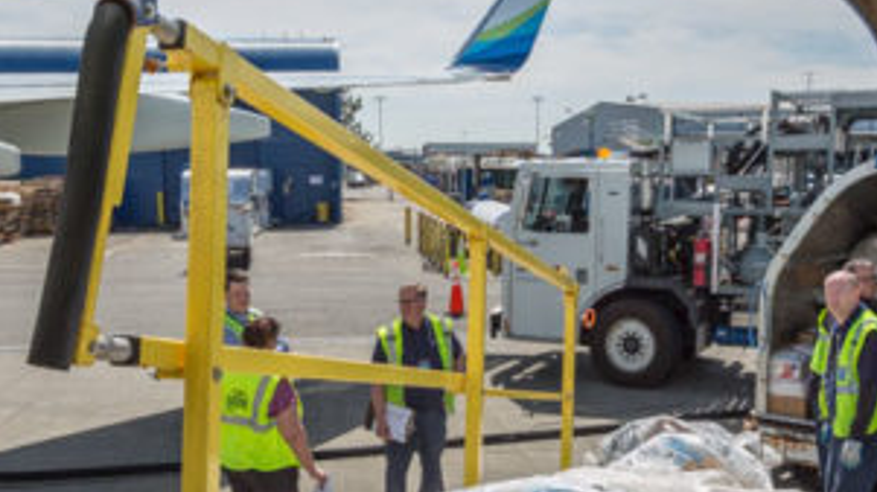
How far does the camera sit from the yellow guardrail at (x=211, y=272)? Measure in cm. 287.2
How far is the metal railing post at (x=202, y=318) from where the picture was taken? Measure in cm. 286.8
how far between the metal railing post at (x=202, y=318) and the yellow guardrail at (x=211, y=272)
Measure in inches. 4.6
